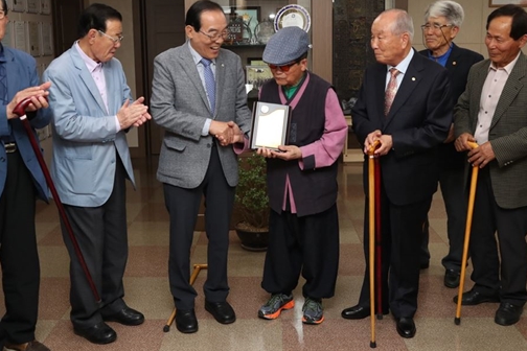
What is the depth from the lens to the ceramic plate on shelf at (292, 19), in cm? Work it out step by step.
Opposite edges: (274, 19), (311, 19)
Physical span across the line of sight ≈ 28.9 cm
Apparent span = 311 - 274 = 37 px
Focal length ≈ 580 px
Distance = focal length * physical span / apparent span = 580 * 28.9 / 37 = 453.0 cm
